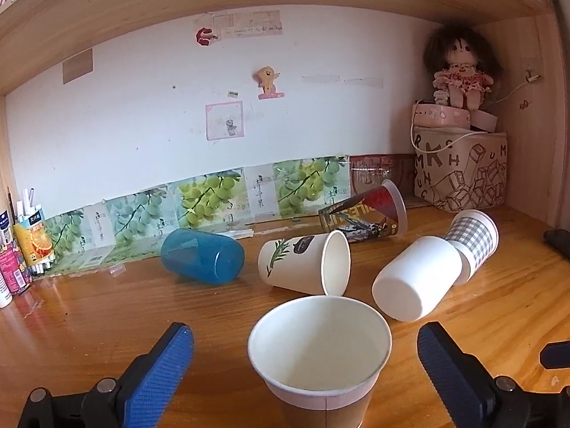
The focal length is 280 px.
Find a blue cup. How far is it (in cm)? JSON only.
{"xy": [203, 256], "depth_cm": 31.8}
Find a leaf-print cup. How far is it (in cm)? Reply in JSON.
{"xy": [304, 263], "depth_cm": 26.9}
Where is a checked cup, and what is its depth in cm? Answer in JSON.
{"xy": [474, 237], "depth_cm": 27.5}
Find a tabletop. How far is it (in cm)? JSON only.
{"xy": [73, 306], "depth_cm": 30.8}
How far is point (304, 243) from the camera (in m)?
0.28
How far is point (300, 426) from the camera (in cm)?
13.6
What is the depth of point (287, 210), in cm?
57.3
